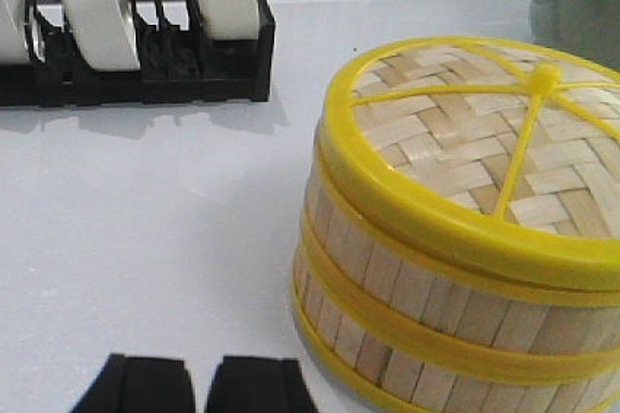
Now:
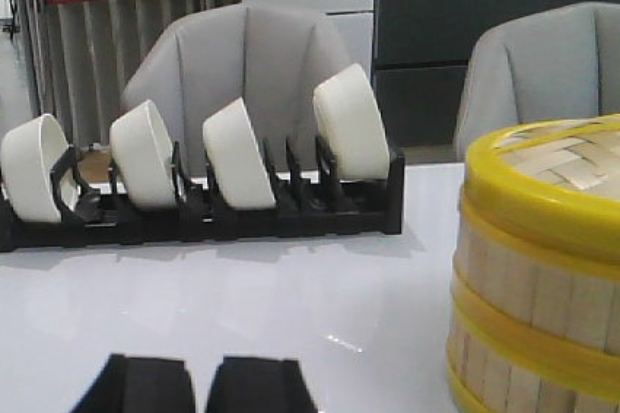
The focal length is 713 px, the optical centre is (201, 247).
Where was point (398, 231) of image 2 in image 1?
[265, 97]
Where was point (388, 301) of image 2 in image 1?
[247, 192]
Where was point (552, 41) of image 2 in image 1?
out of view
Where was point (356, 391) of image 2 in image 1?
[209, 307]
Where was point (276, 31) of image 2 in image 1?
out of view
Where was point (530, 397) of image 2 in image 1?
[355, 341]
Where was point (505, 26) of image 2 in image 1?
out of view
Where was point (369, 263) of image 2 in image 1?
[233, 140]
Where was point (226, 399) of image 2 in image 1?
on the gripper
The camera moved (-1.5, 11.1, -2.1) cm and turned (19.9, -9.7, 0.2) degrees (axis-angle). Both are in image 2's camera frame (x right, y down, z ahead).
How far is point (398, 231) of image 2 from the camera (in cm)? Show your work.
In image 1: (265, 97)
Lens distortion: small
Without the rotation = (265, 97) rotated by (-19.9, 9.7, -0.2) degrees = (389, 347)
Parallax in y = 347 − 231 = 116 px
Pixels from centre = 347 − 247 = 100 px
Depth = (focal length × move down − pixels from centre × move ahead) / parallax = (713 × 11.1 − 100 × (-2.1)) / 116 = (7914.3 − (-210)) / 116 = 8124.3 / 116 = 70.0 cm
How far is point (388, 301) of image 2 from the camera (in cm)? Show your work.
In image 1: (247, 192)
Lens distortion: small
Without the rotation = (247, 192) rotated by (-19.9, 9.7, -0.2) degrees = (376, 447)
Parallax in y = 447 − 301 = 146 px
Pixels from centre = 447 − 247 = 200 px
Depth = (focal length × move down − pixels from centre × move ahead) / parallax = (713 × 11.1 − 200 × (-2.1)) / 146 = (7914.3 − (-420)) / 146 = 8334.3 / 146 = 57.1 cm
